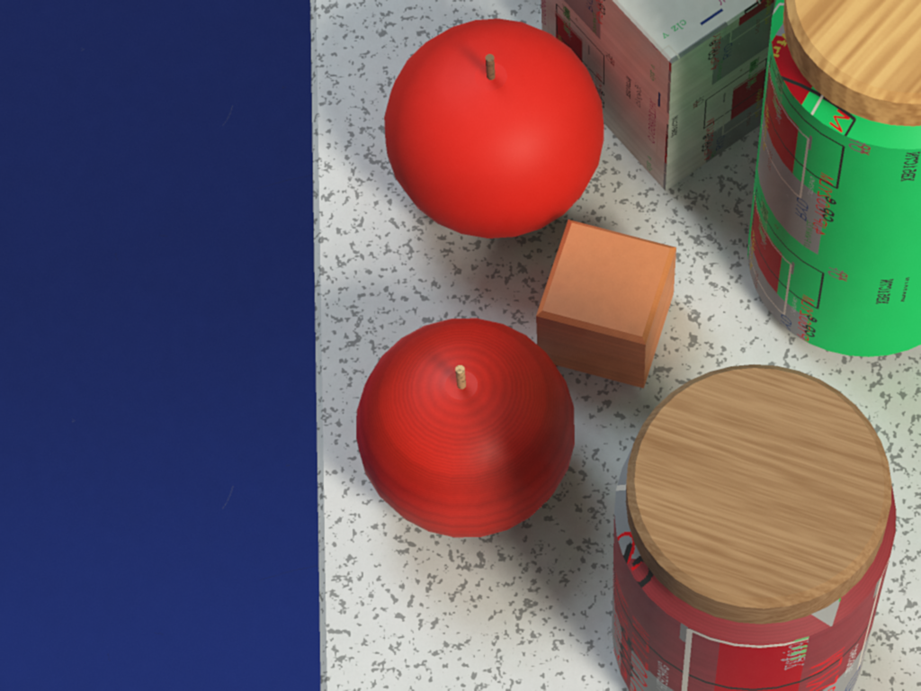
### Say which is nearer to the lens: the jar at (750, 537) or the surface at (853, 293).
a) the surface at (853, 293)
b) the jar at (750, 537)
b

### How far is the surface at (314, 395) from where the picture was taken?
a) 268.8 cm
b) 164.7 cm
b

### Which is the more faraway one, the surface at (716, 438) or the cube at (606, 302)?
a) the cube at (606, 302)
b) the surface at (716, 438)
a

